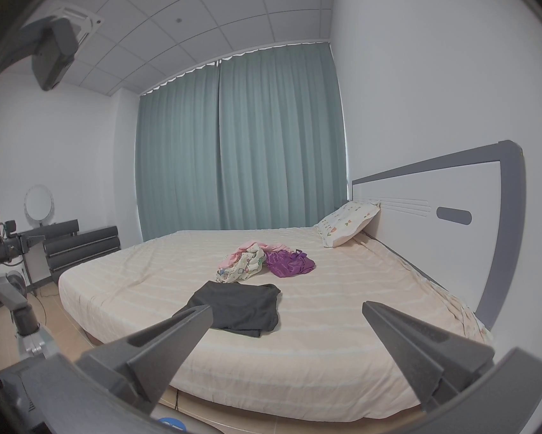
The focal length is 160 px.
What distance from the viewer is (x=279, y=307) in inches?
18.51

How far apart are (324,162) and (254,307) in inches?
71.42

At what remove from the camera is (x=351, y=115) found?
137.6cm

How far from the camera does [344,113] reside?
1.622 m

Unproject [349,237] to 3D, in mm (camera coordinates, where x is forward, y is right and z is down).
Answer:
(947, 486, 122)

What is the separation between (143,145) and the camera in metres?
2.325

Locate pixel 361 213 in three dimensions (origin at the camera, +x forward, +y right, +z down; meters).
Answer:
(0.967, 0.574, -0.026)

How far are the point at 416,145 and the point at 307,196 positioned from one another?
145.5cm

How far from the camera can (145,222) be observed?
2511mm

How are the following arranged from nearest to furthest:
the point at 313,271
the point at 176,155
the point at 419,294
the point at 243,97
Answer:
the point at 419,294
the point at 313,271
the point at 243,97
the point at 176,155

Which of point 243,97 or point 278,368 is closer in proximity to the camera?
point 278,368

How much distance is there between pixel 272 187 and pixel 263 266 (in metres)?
1.363

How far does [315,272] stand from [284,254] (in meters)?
0.161

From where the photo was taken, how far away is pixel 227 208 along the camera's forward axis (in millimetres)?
2164

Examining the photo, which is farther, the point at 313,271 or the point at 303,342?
the point at 313,271

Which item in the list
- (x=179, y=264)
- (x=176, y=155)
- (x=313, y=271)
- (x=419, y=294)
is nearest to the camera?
(x=419, y=294)

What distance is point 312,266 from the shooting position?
71.6 cm

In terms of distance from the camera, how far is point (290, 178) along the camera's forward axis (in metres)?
1.954

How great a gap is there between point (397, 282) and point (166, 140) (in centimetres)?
308.7

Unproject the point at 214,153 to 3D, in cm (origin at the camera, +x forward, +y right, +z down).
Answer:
(209.5, -75.7, -84.0)

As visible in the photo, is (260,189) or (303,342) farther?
(260,189)

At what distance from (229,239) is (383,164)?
127.8 centimetres

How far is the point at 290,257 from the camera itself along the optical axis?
0.748m
